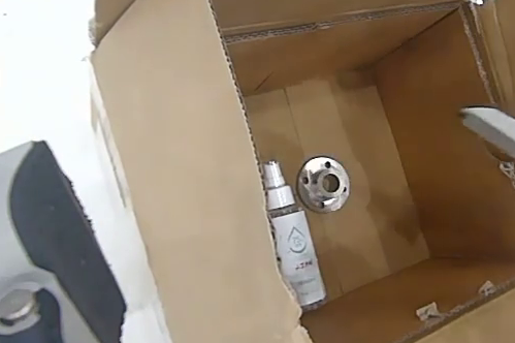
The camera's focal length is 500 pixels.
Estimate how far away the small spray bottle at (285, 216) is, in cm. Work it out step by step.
Actual size ≈ 14.1 cm
Edge pixels: (271, 160), (310, 308)
Apparent size = √((310 − 271)² + (308 − 160)²) = 153 px
Distance from the camera = focal length × actual size / apparent size = 500 × 14.1 / 153 = 46.1 cm
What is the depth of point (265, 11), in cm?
30.1
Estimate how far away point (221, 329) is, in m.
0.237
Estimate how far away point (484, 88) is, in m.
0.426
